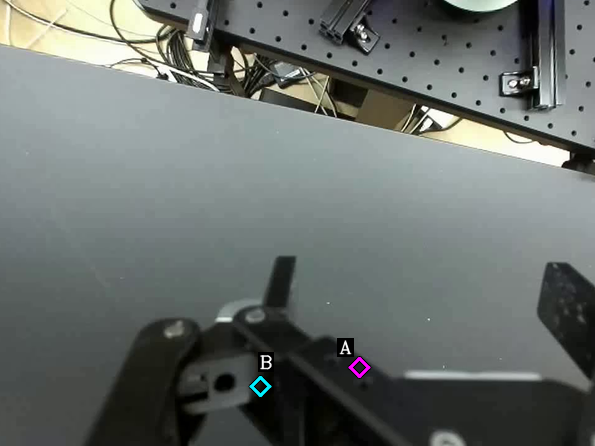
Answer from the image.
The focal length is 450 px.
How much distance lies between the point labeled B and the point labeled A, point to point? 3.9 centimeters
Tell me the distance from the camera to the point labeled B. 11.8 centimeters
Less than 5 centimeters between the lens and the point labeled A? no
